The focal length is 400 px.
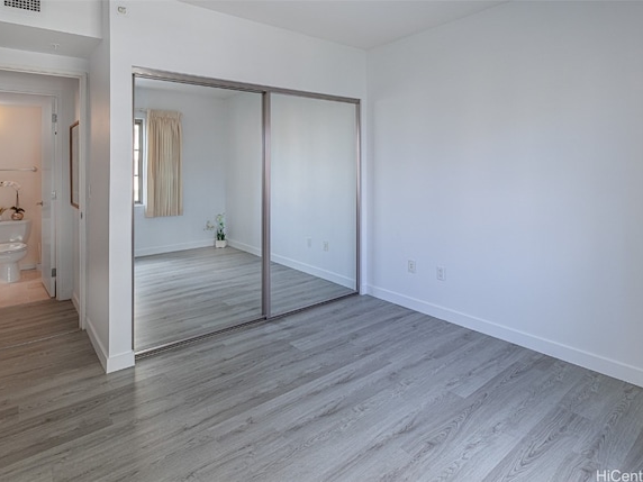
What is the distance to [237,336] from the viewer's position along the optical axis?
342 centimetres

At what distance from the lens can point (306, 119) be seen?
13.2ft

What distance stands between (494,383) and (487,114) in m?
2.10

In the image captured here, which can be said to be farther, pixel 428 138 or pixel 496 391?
pixel 428 138

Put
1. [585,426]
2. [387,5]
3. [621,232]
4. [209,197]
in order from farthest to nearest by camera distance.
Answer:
[209,197]
[387,5]
[621,232]
[585,426]

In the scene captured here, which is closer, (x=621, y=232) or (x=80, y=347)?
(x=621, y=232)

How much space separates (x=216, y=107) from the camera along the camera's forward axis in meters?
3.57

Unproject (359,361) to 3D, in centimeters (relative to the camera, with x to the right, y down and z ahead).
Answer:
(28, 88, 295)

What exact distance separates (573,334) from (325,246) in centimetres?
239

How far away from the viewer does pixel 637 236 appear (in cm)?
253

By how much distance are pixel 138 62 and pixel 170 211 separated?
1198 mm

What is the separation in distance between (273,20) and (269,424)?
10.1 feet

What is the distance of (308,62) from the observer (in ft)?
12.6

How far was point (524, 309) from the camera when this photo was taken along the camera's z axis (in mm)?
3179

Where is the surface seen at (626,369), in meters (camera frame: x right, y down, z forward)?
(2.02, 0.85, 2.64)

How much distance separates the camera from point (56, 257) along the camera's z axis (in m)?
4.39

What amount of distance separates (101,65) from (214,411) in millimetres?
2488

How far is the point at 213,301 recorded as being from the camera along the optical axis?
150 inches

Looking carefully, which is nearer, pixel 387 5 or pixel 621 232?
pixel 621 232

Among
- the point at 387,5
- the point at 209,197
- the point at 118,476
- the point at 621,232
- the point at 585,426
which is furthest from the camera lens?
the point at 209,197

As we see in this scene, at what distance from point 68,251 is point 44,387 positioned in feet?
7.08

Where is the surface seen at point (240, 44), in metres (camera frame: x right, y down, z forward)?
(-0.67, -1.61, 3.33)

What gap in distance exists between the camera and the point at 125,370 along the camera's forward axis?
285cm
